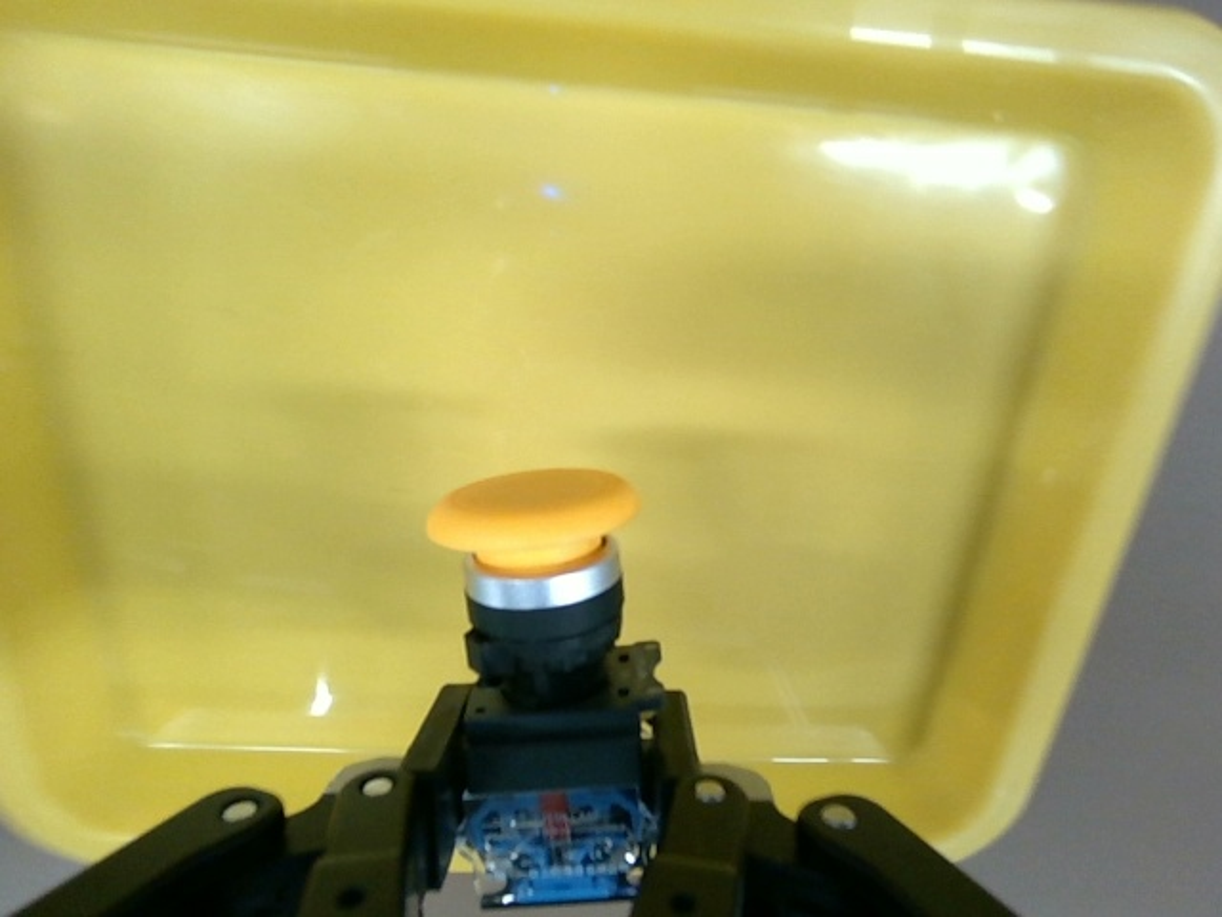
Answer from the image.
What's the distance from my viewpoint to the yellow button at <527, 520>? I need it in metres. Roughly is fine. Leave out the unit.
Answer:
0.13
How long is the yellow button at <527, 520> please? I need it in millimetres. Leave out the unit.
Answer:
39
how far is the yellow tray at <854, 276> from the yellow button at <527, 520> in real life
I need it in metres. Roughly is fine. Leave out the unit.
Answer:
0.13
